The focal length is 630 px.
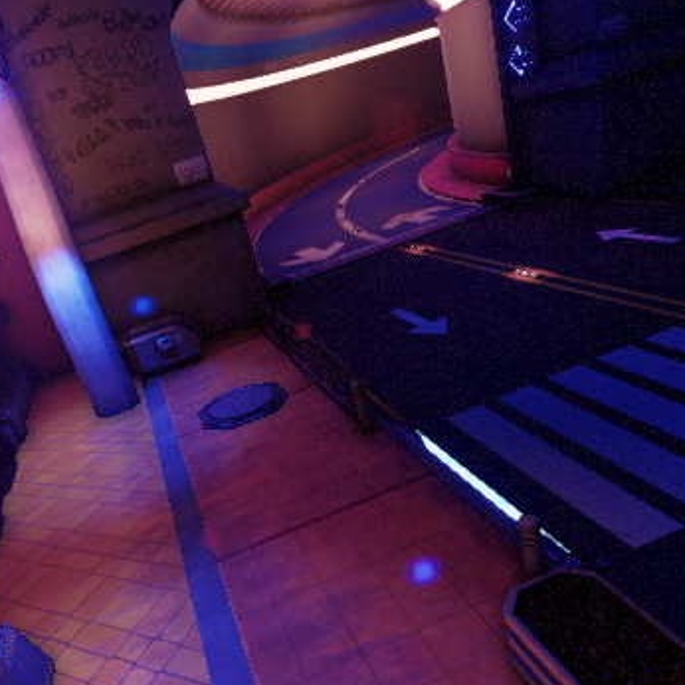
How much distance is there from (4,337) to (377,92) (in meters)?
49.3

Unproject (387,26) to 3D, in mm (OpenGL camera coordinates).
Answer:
(3373, 27213, -60545)

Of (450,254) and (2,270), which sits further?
(450,254)

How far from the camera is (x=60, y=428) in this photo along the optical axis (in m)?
16.0

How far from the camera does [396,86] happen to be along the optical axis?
63198 millimetres

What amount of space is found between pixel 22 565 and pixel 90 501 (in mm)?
1878

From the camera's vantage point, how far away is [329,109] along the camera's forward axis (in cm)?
5733

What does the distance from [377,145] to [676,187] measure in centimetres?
4192

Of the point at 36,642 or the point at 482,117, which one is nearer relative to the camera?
the point at 36,642

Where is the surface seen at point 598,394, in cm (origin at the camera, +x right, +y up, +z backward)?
(436, -100, -1161)

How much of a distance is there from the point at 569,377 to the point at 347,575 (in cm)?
635

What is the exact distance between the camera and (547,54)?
82.3 ft

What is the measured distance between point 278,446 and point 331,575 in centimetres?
415

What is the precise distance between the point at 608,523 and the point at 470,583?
211 cm

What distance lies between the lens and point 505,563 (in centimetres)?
789

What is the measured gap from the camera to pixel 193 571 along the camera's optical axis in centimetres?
901

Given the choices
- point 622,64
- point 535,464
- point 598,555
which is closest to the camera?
point 598,555

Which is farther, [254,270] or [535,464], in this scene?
[254,270]

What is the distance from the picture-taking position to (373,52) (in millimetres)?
61386

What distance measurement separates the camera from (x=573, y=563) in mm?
7639

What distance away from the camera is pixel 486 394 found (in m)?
12.6

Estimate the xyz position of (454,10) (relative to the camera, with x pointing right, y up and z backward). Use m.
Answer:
(4.75, 14.69, -31.64)

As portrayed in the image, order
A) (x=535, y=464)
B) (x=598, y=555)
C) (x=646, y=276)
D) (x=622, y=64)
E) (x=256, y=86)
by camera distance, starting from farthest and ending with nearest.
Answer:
(x=256, y=86) > (x=622, y=64) > (x=646, y=276) > (x=535, y=464) > (x=598, y=555)
